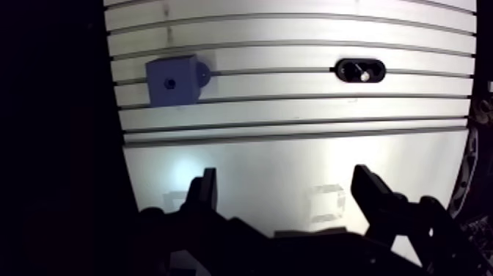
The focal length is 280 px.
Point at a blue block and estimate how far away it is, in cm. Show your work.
Location: (178, 75)
Edge pixels: (176, 57), (181, 104)
Size in the image = sqrt((181 - 176)^2 + (104 - 57)^2) = 47 px
Actual size: about 7.5 cm
Distance = focal length * actual size / size in the image = 280 * 7.5 / 47 = 44.7 cm
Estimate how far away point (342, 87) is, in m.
0.500
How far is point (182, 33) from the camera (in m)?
0.468
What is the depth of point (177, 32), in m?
0.467
